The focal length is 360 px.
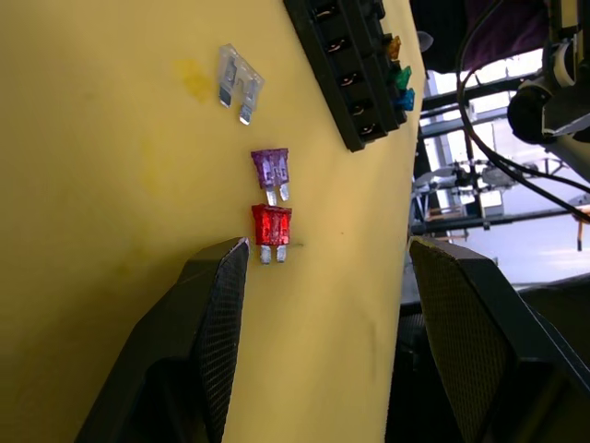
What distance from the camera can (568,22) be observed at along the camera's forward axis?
213 mm

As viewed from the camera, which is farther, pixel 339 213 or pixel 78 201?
pixel 339 213

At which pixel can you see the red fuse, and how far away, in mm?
(271, 228), 115 mm

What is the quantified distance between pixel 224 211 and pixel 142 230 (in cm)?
2.7

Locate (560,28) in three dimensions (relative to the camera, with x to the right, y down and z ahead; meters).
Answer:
(0.160, -0.116, 0.217)

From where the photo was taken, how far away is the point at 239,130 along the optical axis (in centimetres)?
11.2

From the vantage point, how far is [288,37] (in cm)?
15.2

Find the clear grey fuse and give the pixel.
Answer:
(237, 81)

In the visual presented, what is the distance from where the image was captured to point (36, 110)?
0.201 feet

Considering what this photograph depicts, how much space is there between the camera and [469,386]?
0.220ft

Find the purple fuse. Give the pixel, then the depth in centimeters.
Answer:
(271, 171), 12.2 centimeters

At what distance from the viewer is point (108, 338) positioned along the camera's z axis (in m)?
0.068

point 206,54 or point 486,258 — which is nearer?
point 486,258

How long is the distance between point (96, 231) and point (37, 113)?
0.074 feet

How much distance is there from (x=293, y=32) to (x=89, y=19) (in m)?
0.104

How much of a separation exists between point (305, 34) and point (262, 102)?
56mm

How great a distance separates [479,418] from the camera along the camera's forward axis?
64mm

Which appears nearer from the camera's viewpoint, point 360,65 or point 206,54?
point 206,54

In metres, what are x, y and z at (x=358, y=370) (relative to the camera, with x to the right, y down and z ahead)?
(0.028, 0.067, 0.160)

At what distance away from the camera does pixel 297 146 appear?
14.4cm
